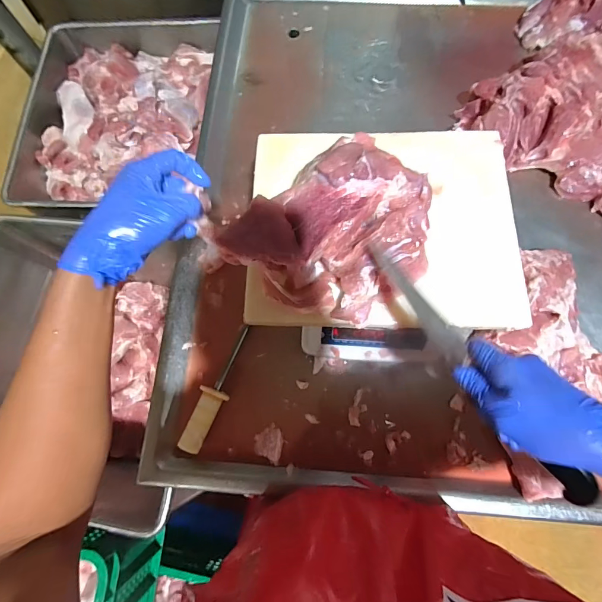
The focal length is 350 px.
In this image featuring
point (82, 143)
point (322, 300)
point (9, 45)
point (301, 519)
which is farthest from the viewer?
point (9, 45)

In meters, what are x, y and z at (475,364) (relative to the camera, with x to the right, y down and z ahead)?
(0.167, 0.061, 0.335)

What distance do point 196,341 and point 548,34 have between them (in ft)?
3.285

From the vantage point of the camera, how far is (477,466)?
1.886ft

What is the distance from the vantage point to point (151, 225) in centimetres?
29.5

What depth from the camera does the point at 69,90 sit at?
1.029 metres

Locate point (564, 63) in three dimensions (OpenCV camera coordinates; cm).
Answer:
(52.6, -47.3, 69.7)

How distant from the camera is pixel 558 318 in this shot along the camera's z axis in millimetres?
560

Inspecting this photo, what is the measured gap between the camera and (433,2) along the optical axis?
835 mm

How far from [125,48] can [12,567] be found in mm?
1419

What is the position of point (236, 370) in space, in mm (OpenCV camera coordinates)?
(-113, 123, 615)

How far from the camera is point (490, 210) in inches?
19.87

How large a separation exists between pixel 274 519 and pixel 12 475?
263mm

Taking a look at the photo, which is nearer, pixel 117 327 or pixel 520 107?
pixel 520 107

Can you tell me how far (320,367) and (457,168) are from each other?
39.1 centimetres

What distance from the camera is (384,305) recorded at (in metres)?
0.452

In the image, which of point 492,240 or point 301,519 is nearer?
point 301,519

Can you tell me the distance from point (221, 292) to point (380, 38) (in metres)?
0.720

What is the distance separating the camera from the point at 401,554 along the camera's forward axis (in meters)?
0.284

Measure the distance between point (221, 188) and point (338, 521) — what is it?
0.623 meters

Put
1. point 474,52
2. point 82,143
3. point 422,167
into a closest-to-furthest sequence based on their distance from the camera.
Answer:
point 422,167, point 474,52, point 82,143

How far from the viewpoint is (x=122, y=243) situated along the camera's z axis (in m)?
0.287
